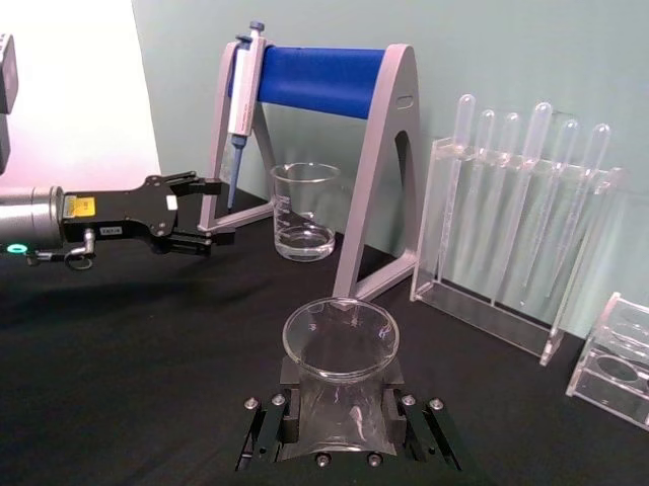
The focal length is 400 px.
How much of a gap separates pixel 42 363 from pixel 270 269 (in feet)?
0.855

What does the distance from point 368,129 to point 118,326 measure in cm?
32.6

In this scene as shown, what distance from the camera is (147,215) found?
0.368 m

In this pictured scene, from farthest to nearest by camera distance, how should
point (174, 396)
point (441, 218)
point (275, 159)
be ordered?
point (275, 159) > point (441, 218) > point (174, 396)

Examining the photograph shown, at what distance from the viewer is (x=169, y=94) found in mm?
930

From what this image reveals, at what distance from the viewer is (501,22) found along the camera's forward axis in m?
0.380

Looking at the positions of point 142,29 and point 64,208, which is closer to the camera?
point 64,208

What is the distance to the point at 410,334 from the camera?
41.4 cm

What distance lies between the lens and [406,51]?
369mm

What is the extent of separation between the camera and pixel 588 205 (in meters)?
0.367

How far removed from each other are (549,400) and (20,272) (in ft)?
1.990

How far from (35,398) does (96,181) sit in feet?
2.676

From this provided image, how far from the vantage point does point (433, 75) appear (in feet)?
1.469

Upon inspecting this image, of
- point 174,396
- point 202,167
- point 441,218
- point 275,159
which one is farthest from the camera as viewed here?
point 202,167

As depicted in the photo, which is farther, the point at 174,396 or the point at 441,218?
the point at 441,218

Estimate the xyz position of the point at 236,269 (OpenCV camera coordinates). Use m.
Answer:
(-0.111, 0.035, 0.523)

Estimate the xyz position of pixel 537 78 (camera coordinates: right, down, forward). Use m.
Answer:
(0.204, -0.156, 0.373)

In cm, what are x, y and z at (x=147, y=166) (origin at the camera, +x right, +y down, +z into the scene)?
(-47.6, -21.0, 108.4)

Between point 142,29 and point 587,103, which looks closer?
point 587,103

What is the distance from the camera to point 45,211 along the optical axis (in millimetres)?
332

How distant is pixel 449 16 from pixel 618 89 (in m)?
0.178

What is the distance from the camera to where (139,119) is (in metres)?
1.024

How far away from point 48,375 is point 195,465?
17.4 centimetres
